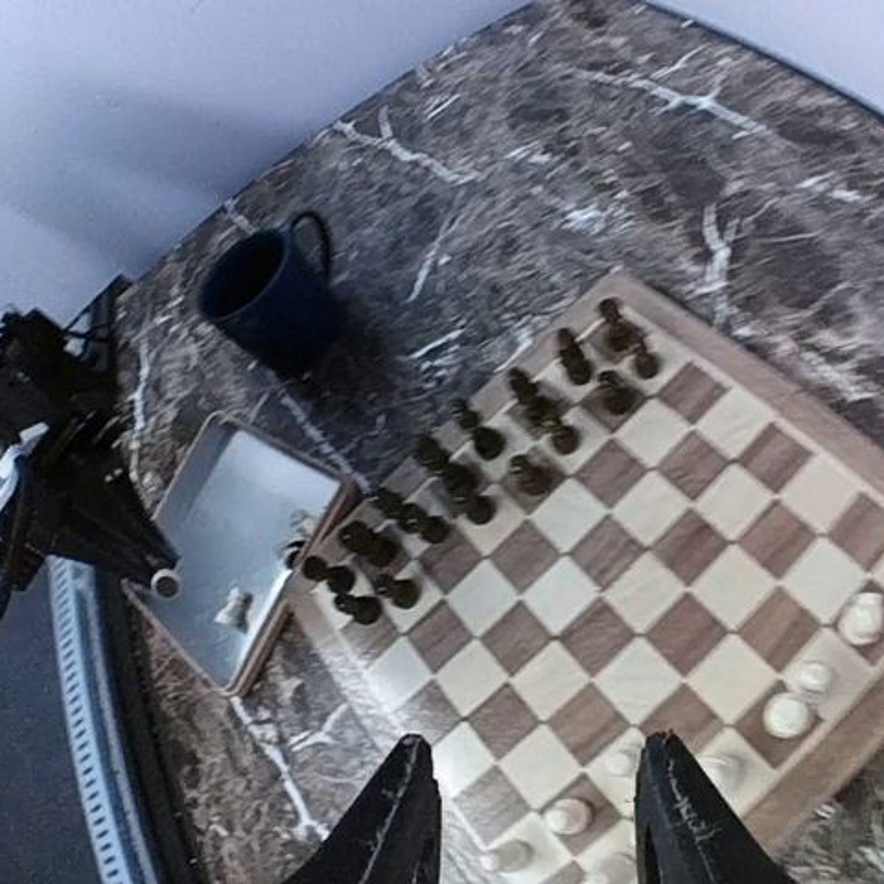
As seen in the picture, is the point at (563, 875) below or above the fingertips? In the picture, the point at (563, 875) is below the fingertips.
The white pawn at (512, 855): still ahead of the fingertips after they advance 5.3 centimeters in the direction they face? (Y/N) Y.
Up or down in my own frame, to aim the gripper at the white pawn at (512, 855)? Go down.
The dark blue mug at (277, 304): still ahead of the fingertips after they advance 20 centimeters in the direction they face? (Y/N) Y.
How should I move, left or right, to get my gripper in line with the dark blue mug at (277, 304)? Should be left.
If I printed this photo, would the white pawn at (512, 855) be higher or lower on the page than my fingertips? The white pawn at (512, 855) is lower in the photo.
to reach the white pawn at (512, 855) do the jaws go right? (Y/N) N.
